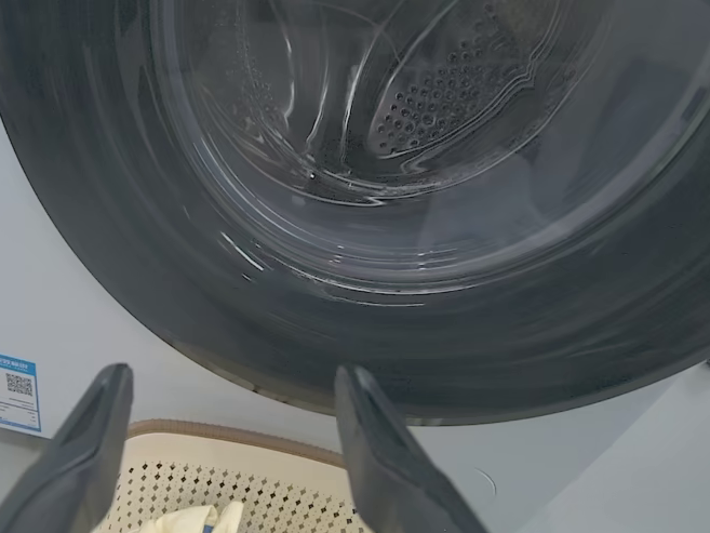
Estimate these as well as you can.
pixel [47, 276] depth estimate: 37.1 cm
pixel [406, 382] camera depth: 39.8 cm
camera range to pixel [621, 354]: 38.4 cm
depth at pixel [514, 261]: 38.2 cm
pixel [162, 344] distance to camera: 41.2 cm
more distant: pixel [524, 448] or pixel [272, 222]: pixel [524, 448]
